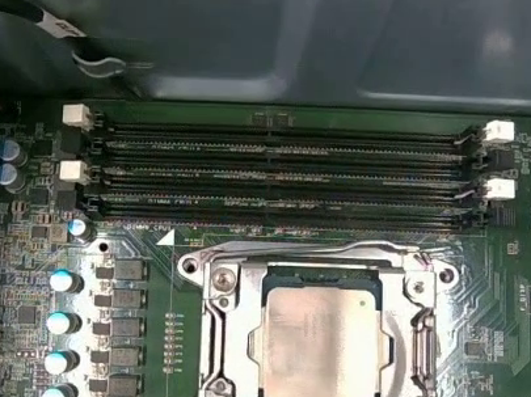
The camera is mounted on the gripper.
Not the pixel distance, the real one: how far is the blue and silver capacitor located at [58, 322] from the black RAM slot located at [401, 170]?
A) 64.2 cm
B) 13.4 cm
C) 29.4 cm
B
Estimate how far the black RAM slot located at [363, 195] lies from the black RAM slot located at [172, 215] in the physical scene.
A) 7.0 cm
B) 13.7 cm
A
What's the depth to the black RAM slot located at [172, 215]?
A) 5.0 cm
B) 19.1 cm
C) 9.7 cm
B
